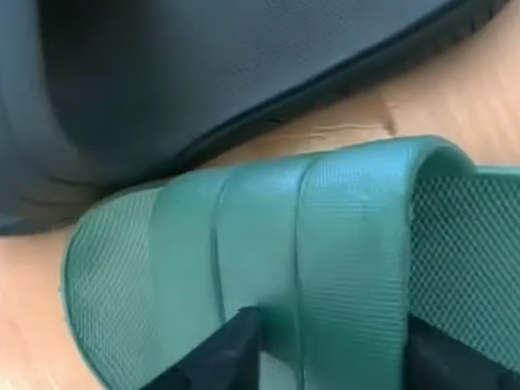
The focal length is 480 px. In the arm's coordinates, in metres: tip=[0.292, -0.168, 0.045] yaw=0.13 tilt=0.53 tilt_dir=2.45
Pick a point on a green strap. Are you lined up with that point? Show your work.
Green strap: at (330, 262)
Going straight down, the gripper lands at: (312, 335)
Offset right in the picture ≈ 0.009 m
Offset up in the picture ≈ 0.016 m
Picture right, in the arm's axes = (cos(yaw), sin(yaw)) = (cos(0.13), sin(0.13)) = (0.992, 0.130)
Picture up, in the arm's axes = (-sin(yaw), cos(yaw)) = (-0.130, 0.992)
Move = offset right × picture right + offset up × picture up = 0.009 × (0.992, 0.130) + 0.016 × (-0.130, 0.992) = (0.007, 0.017) m
Target = tip + move = (0.292, -0.168) + (0.007, 0.017) = (0.299, -0.151) m
Distance to move = √(0.007² + 0.017²) = 0.018 m
Lined up (within 0.02 m)? 0.018 < 0.02, so yes
